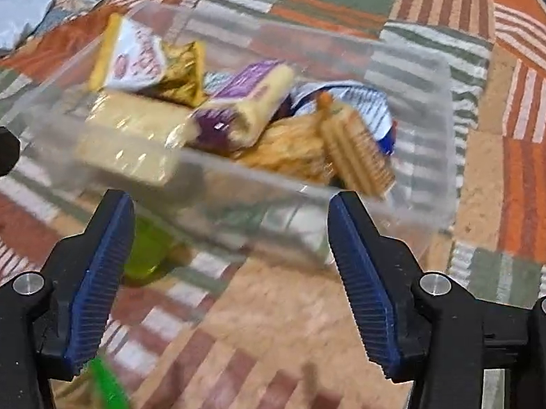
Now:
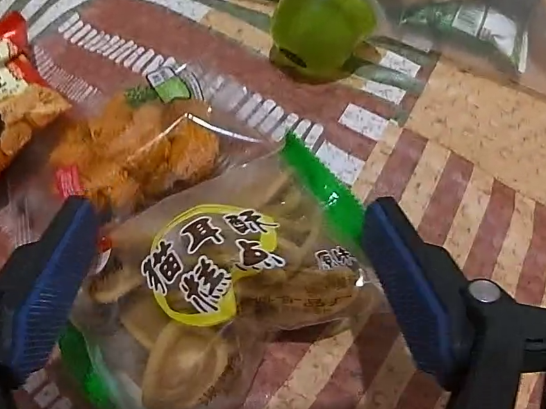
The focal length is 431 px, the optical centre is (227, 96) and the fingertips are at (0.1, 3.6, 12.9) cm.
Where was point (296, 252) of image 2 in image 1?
out of view
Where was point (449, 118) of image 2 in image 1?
[243, 316]
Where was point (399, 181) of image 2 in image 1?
[185, 376]
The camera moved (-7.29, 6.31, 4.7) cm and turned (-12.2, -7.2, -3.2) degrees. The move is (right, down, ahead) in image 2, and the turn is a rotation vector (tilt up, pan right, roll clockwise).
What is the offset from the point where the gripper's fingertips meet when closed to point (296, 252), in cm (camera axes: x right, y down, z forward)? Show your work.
Match in image 1: out of view, so can't triangulate
Depth by eye ~ 11.6 cm
Right of the camera ~ 2.0 cm
Down from the camera ~ 4.4 cm
From the fingertips = (right, down, depth) - fingertips = (2.0, 4.4, 11.6) - (0.1, 3.6, 12.9) = (1.9, 0.8, -1.3) cm
Between the fingers? yes
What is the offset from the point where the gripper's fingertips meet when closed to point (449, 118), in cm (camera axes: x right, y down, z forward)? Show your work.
Match in image 1: (243, 316)
Lens distortion: too large to triangulate
Depth by eye ~ 18.4 cm
Right of the camera ~ 10.4 cm
Down from the camera ~ 1.0 cm
From the fingertips = (right, down, depth) - fingertips = (10.4, 1.0, 18.4) - (0.1, 3.6, 12.9) = (10.3, -2.6, 5.5) cm
Between the fingers? no
